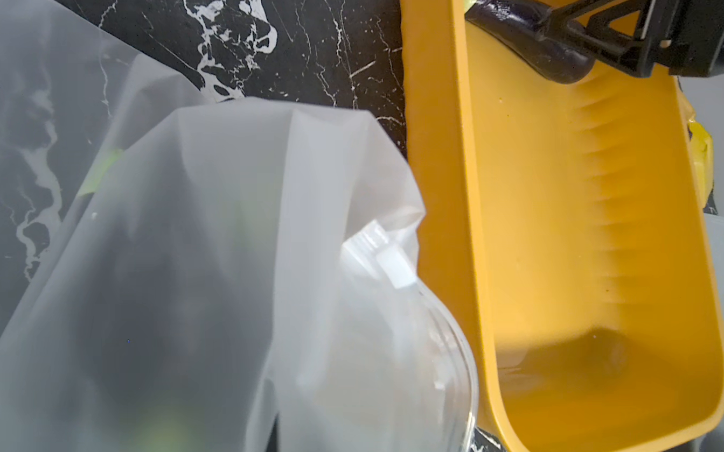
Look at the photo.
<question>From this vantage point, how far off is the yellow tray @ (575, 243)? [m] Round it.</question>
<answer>0.36 m</answer>
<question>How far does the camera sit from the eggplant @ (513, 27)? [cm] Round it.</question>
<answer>32 cm</answer>
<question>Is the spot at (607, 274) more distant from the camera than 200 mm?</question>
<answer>yes</answer>
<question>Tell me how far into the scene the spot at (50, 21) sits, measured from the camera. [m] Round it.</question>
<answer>0.16 m</answer>
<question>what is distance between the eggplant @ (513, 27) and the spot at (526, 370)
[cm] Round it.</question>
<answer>25 cm</answer>
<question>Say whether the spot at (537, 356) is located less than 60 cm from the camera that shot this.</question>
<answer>yes</answer>
